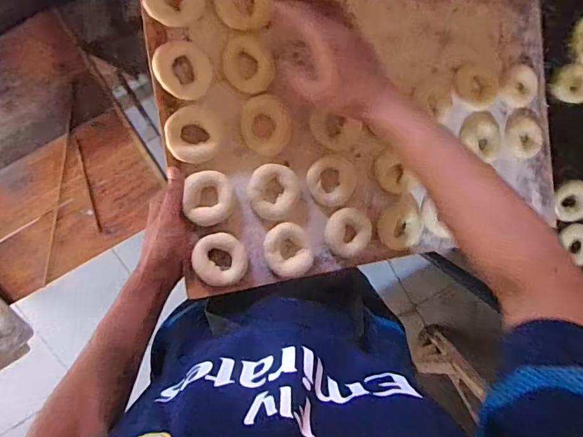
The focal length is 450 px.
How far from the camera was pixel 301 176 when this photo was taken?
0.619 metres

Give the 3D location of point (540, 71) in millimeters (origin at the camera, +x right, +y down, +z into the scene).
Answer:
(399, -236, 726)

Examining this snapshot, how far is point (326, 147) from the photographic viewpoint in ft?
2.021

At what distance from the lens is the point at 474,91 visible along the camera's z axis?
0.694 meters

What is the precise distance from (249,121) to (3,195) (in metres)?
0.609

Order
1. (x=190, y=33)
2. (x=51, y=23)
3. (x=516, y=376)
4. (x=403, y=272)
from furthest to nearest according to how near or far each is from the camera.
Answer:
(x=403, y=272), (x=51, y=23), (x=190, y=33), (x=516, y=376)

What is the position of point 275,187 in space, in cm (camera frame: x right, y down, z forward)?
(-2.1, -4.2, 60.1)

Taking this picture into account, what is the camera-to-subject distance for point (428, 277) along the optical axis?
1.657 metres

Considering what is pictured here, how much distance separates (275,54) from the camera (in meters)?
0.589

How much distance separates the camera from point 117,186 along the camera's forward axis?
3.012 feet

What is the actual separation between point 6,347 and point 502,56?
3.521 ft

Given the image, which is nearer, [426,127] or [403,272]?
[426,127]

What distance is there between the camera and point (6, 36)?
83.9 centimetres

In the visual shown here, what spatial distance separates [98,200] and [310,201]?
20.10 inches

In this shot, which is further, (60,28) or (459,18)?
(60,28)

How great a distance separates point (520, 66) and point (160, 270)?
62.6cm

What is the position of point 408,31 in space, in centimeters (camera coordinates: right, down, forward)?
(17.2, -27.4, 66.4)

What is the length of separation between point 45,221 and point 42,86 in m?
0.266

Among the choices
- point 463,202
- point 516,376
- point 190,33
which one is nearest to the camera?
point 516,376

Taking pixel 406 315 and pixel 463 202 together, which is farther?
pixel 406 315

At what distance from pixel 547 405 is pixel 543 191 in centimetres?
48.5

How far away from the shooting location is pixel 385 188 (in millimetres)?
652

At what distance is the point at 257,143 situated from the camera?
593 millimetres
